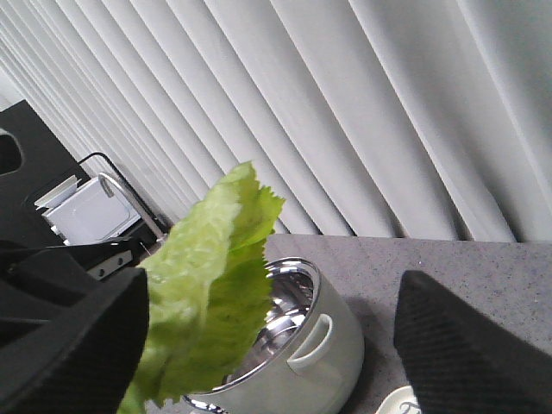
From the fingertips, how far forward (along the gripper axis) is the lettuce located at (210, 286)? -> The forward offset of the lettuce located at (210, 286) from the gripper's fingertips along the tool axis is 2.0 centimeters.
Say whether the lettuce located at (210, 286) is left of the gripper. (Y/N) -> Y
